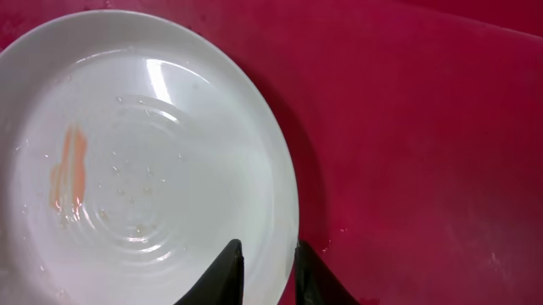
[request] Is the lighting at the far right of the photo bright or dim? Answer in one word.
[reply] dim
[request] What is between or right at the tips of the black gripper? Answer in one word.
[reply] plate
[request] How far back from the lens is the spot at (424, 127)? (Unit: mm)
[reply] Roughly 131 mm
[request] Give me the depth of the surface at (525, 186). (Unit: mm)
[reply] Roughly 127 mm
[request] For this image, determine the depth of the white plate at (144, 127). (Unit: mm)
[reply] Roughly 144 mm
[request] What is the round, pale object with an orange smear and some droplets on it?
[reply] a white plate
